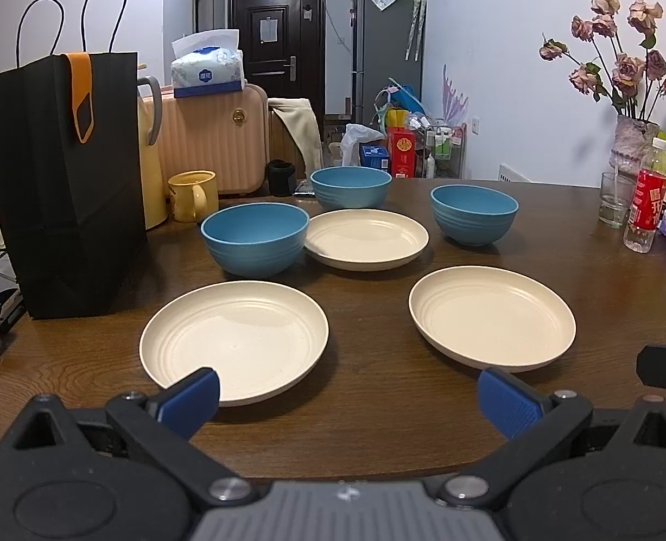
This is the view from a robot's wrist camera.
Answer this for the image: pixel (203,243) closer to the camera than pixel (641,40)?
Yep.
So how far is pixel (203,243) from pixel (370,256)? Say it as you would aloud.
Two hundred eighty-one millimetres.
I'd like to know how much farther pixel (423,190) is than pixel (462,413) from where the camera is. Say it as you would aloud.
Five hundred fifty-nine millimetres.
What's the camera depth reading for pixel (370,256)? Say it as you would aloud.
Six hundred seven millimetres.
